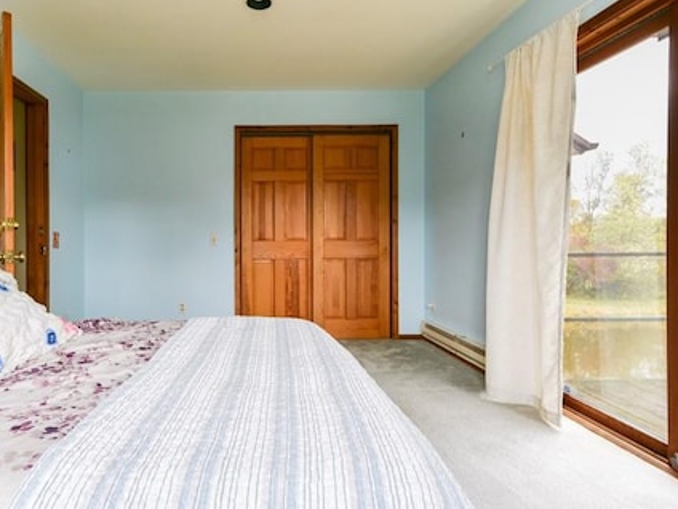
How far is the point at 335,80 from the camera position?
4292 millimetres

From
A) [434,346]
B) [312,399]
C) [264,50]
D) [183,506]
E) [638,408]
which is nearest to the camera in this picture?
[183,506]

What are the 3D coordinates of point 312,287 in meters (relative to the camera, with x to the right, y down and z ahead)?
(-0.28, 0.34, 4.55)

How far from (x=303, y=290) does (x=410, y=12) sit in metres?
2.54

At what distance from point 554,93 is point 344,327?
9.12 ft

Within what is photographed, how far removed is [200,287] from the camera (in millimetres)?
4367

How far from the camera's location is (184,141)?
172 inches

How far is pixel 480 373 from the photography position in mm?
3389

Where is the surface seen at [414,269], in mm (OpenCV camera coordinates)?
(745, 167, 4694)

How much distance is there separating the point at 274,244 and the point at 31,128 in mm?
2293

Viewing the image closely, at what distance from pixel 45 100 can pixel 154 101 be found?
1.06 meters

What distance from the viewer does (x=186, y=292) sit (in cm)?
434

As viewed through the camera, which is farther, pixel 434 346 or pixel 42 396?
pixel 434 346

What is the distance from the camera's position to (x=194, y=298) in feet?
14.3

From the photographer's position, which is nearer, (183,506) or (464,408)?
(183,506)

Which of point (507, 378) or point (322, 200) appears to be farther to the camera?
point (322, 200)

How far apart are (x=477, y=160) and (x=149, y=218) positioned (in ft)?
9.87

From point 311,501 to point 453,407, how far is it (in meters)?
2.25

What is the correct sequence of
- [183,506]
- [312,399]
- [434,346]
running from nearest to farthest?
1. [183,506]
2. [312,399]
3. [434,346]

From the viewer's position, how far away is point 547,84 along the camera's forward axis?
261 centimetres

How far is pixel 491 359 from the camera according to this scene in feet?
9.38

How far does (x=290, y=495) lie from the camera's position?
596 mm

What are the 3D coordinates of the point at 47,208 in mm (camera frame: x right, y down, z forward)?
(-2390, -374, 3475)
